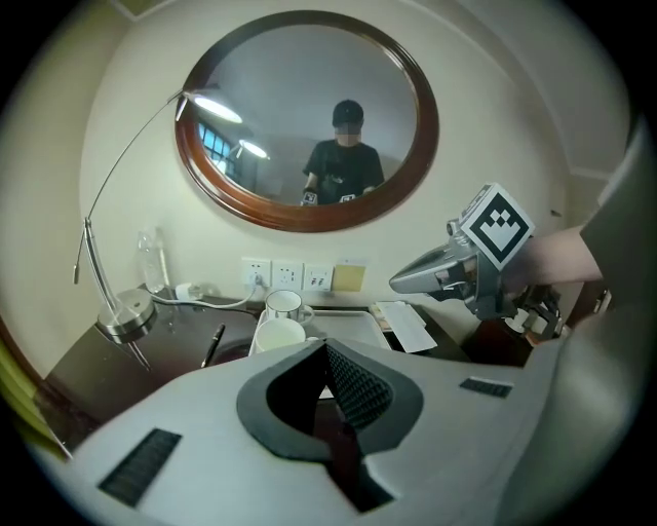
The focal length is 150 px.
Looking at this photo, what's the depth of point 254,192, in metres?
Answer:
Roughly 0.367 metres.
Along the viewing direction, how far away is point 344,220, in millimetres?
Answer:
Roughly 415 millimetres.
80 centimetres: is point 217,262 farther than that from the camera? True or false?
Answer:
False.
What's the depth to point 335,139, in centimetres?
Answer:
Roughly 34.8 centimetres.
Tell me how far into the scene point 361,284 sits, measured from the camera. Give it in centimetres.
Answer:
Roughly 52.0 centimetres.
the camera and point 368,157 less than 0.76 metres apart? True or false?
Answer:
True.
